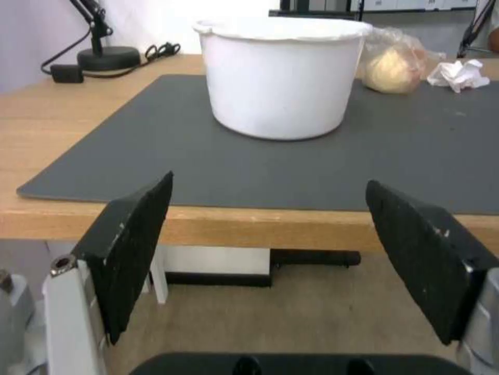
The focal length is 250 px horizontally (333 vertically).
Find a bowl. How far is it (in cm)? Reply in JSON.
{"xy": [280, 78], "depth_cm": 25.6}
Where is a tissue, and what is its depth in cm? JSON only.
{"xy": [459, 74], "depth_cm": 46.2}
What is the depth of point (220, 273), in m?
1.165
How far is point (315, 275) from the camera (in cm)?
121.5
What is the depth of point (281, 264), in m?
1.258
